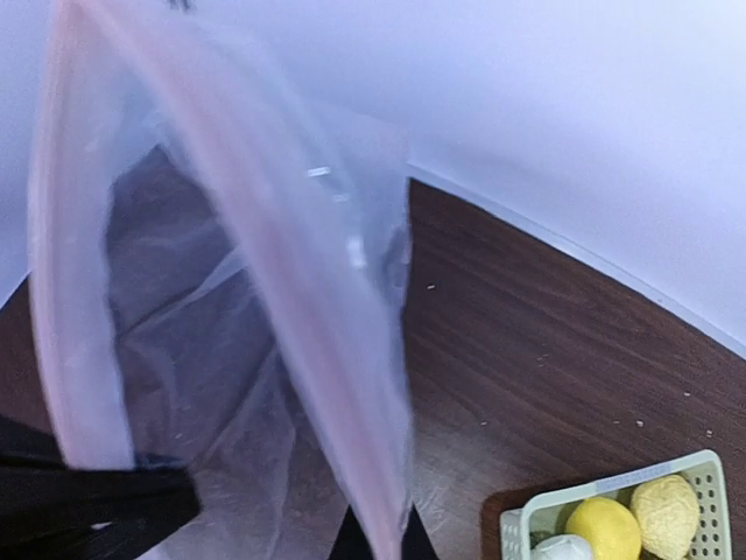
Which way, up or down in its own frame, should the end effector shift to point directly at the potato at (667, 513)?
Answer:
down
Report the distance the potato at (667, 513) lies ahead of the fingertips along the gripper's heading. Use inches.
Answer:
2.8 in
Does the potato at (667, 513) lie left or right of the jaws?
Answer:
right
